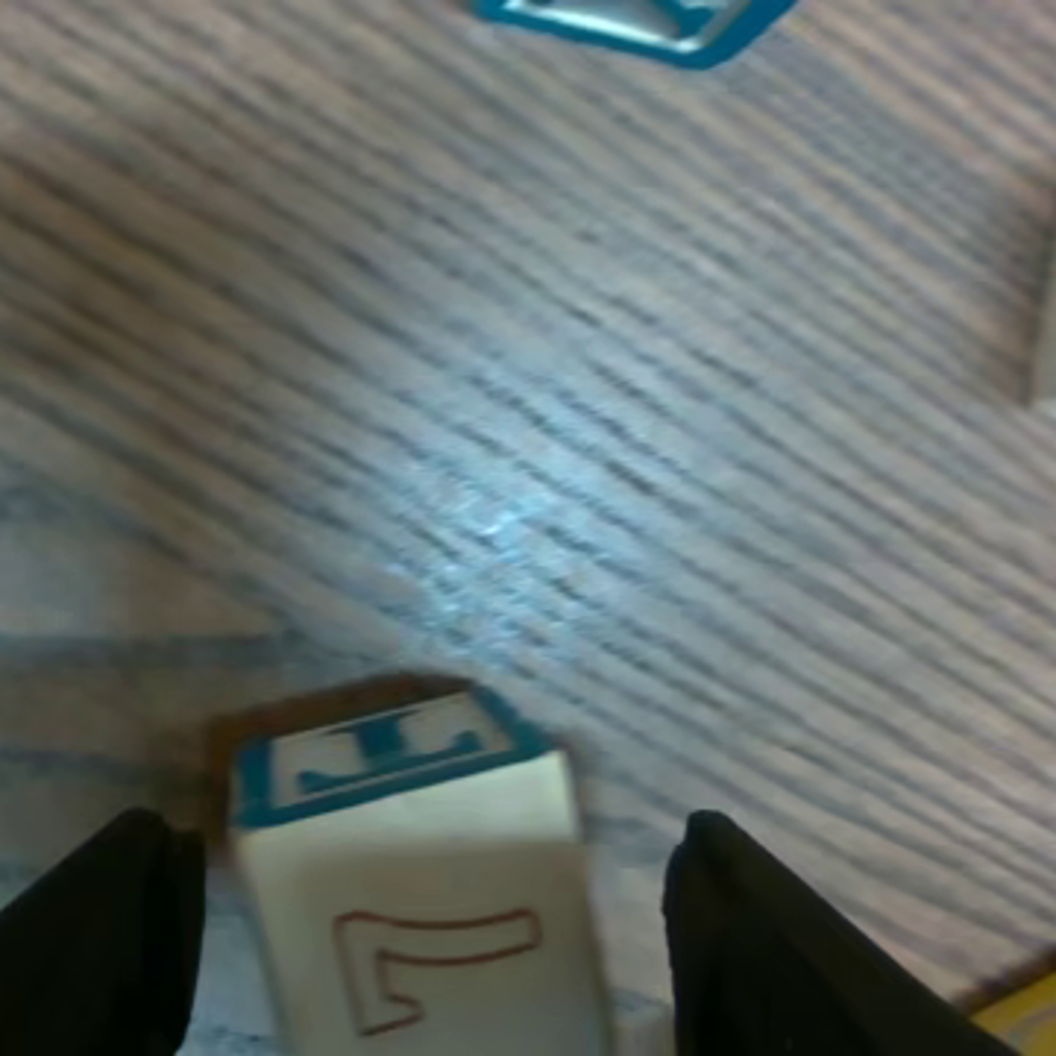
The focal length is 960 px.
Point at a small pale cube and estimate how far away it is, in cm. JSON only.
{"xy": [409, 822], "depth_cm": 8.2}
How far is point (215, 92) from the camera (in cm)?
10.7
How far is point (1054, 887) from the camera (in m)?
0.13
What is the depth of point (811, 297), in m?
0.12
